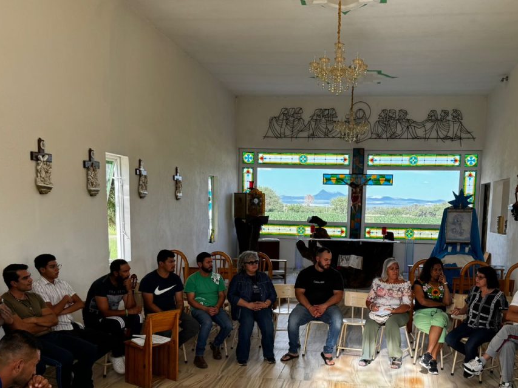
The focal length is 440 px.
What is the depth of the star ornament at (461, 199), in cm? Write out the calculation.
Opposite edges: (447, 202), (473, 202)
Actual size ≈ 38.4 cm
Size in pixels = 473 - 447 = 26 px
Depth = focal length * actual size / size in pixels = 440 * 38.4 / 26 = 649.8 cm
